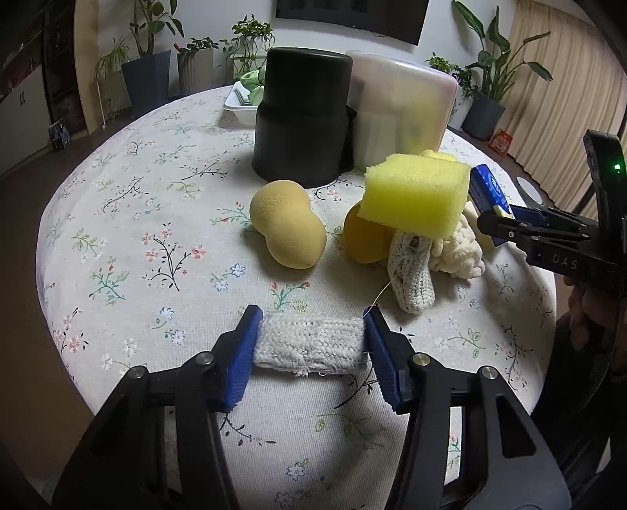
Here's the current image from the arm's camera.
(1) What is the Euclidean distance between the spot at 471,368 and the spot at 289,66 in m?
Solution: 0.231 m.
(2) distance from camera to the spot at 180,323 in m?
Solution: 0.114 m.
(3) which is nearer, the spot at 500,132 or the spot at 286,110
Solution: The spot at 286,110.
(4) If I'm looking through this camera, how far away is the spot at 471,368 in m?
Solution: 0.113 m.
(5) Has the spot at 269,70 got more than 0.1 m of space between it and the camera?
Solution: Yep.
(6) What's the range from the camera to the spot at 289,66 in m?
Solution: 0.131 m.
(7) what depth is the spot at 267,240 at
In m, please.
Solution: 0.136 m.
